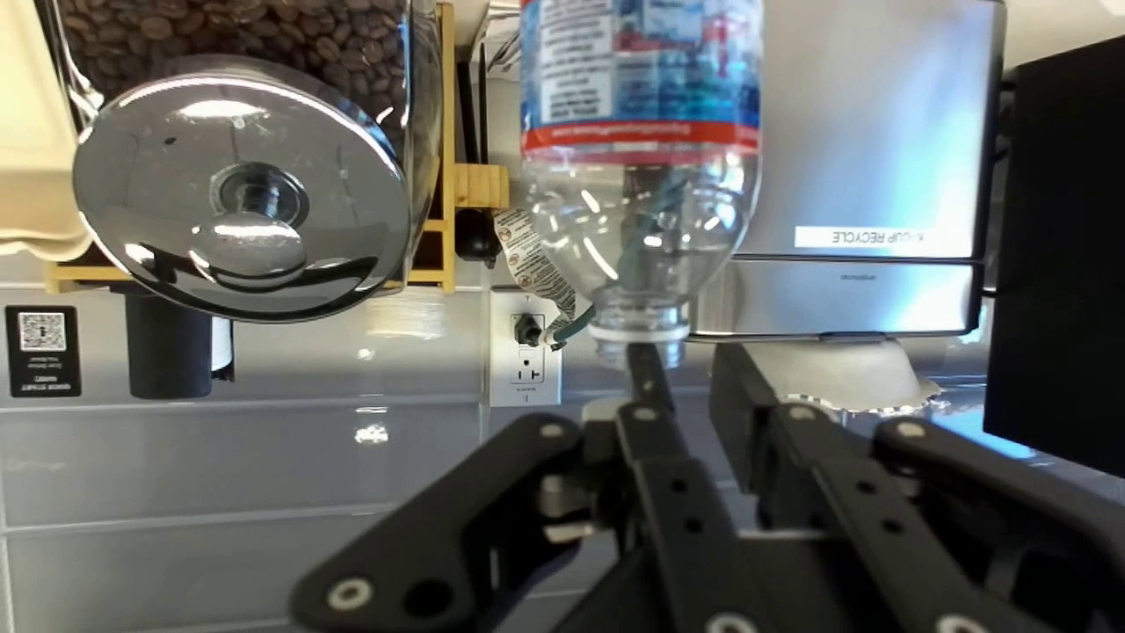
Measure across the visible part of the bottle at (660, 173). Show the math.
True size ~ 6.1 cm
Endpoints: (524, 173), (761, 173)
Size in pixels = 761 - 524 = 237 px
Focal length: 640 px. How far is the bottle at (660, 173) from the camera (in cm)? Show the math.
Distance from the camera = focal length * true size / size in pixels = 640 * 6.1 / 237 = 16.5 cm
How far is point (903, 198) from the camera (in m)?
0.40
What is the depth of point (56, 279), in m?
0.41
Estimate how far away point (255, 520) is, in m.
0.58
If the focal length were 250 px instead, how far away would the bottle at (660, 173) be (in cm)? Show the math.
Distance from the camera = focal length * true size / size in pixels = 250 * 6.1 / 237 = 6.4 cm
